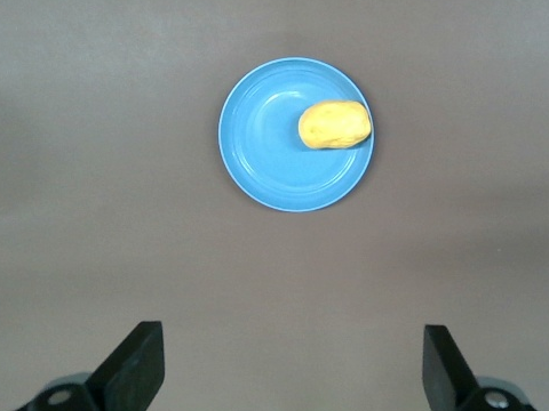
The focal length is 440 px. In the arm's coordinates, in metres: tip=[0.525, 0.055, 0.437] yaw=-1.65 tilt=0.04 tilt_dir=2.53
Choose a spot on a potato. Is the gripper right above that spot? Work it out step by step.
Potato: pixel (334, 126)
Where the gripper would land: (322, 166)
Gap right in the picture ~ 0.016 m
Gap up in the picture ~ 0.055 m
Picture right, in the arm's axes = (cos(yaw), sin(yaw)) = (cos(-1.65), sin(-1.65)) = (-0.079, -0.997)
Picture up, in the arm's axes = (-sin(yaw), cos(yaw)) = (0.997, -0.079)
Move = gap right * picture right + gap up * picture up = 0.016 * (-0.079, -0.997) + 0.055 * (0.997, -0.079) = (0.054, -0.020) m
Goal = tip + move = (0.525, 0.055) + (0.054, -0.020) = (0.579, 0.035) m
Length of the move = sqrt(0.054**2 + (-0.020)**2) = 0.058 m
Lined up (within 0.02 m)? 0.058 >= 0.02, so no
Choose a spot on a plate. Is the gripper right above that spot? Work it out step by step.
Plate: pixel (267, 147)
Where the gripper would land: (322, 166)
Gap right in the picture ~ -0.074 m
Gap up in the picture ~ 0.026 m
Picture right, in the arm's axes = (cos(yaw), sin(yaw)) = (cos(-1.65), sin(-1.65)) = (-0.079, -0.997)
Picture up, in the arm's axes = (-sin(yaw), cos(yaw)) = (0.997, -0.079)
Move = gap right * picture right + gap up * picture up = -0.074 * (-0.079, -0.997) + 0.026 * (0.997, -0.079) = (0.032, 0.072) m
Goal = tip + move = (0.525, 0.055) + (0.032, 0.072) = (0.557, 0.127) m
Length of the move = sqrt(0.032**2 + 0.072**2) = 0.079 m
Lined up (within 0.02 m)? 0.079 >= 0.02, so no
